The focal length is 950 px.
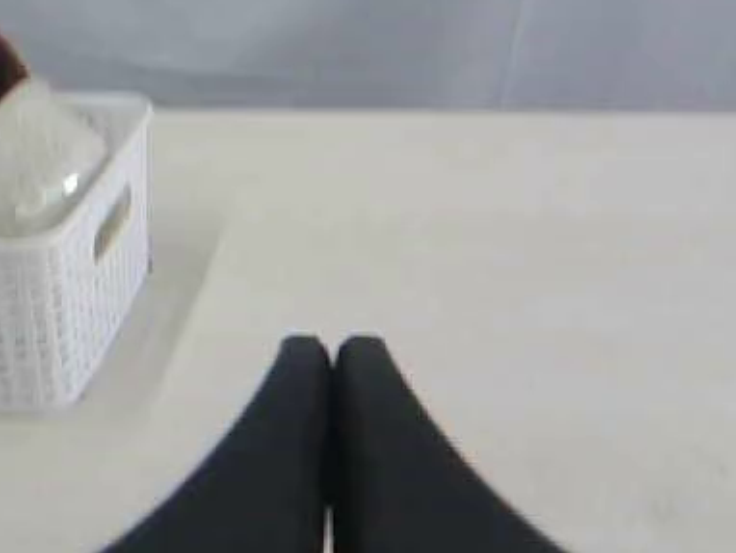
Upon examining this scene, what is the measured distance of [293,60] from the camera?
2.383 ft

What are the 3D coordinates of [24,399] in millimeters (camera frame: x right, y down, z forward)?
(-152, 54, 421)

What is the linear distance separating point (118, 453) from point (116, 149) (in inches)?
6.10

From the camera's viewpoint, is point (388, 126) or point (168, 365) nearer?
point (168, 365)

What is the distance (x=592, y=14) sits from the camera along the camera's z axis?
708 millimetres

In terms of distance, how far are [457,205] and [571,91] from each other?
214 millimetres

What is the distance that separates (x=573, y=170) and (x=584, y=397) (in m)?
0.223

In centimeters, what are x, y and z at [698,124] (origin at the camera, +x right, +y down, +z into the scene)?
(23.3, -10.8, 68.3)

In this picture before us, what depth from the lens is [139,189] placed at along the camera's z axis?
1.593 ft

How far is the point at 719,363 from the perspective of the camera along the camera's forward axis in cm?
46.2

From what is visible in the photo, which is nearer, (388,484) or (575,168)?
(388,484)

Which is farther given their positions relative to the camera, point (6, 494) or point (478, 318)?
point (478, 318)

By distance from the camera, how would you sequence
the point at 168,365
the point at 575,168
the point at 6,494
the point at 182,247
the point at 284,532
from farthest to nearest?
1. the point at 575,168
2. the point at 182,247
3. the point at 168,365
4. the point at 6,494
5. the point at 284,532

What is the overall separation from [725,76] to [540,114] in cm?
15.5

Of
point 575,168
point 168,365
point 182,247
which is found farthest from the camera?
point 575,168

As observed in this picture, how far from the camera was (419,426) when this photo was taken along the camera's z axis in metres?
0.095

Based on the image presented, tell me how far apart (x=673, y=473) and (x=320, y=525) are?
35.2cm

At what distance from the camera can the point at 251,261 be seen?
52.9 centimetres

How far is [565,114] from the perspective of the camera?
699 millimetres

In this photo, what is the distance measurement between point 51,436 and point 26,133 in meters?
0.134

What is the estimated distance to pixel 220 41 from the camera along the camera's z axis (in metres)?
0.719

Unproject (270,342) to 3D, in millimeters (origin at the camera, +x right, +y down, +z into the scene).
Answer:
(-48, 32, 469)

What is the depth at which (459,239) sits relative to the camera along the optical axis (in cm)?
54.9
